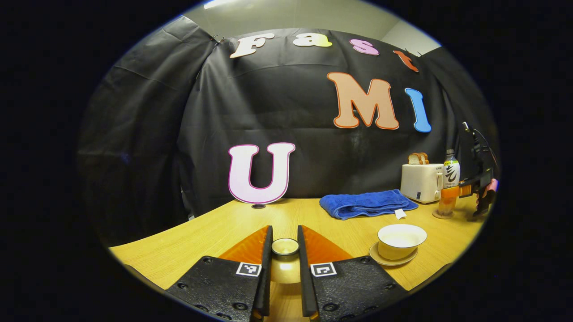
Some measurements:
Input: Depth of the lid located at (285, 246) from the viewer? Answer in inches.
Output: About 4 inches
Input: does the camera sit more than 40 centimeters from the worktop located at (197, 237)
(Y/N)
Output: N
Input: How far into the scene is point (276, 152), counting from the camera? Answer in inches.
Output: About 24 inches
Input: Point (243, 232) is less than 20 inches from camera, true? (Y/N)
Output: Y
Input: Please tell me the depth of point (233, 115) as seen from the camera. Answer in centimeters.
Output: About 62 centimeters
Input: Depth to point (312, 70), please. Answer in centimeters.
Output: About 54 centimeters
